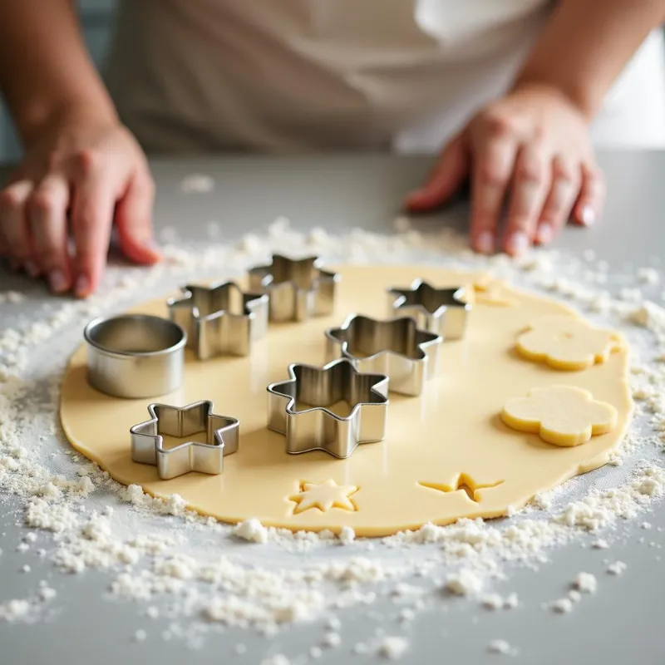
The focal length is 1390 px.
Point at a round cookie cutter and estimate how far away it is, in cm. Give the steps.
Position in the image: (135, 355)
Endpoints: (88, 352), (184, 359)
Apparent size = sqrt((184 - 88)^2 + (359 - 352)^2) = 96 px
Actual size ≈ 5.4 cm
Depth = focal length * actual size / apparent size = 1390 * 5.4 / 96 = 78.2 cm
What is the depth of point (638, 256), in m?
0.972
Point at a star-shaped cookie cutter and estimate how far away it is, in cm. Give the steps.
Position in the image: (320, 416)
Endpoints: (268, 410), (387, 406)
Apparent size = sqrt((387 - 268)^2 + (410 - 406)^2) = 119 px
Actual size ≈ 6.4 cm
Depth = focal length * actual size / apparent size = 1390 * 6.4 / 119 = 74.8 cm
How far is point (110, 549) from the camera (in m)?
0.657
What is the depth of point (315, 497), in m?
0.690
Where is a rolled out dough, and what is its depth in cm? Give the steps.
Position in the image: (385, 474)
Endpoints: (73, 440), (630, 407)
Apparent size = sqrt((630 - 73)^2 + (440 - 407)^2) = 558 px
Actual size ≈ 29.8 cm
Depth = focal length * actual size / apparent size = 1390 * 29.8 / 558 = 74.2 cm
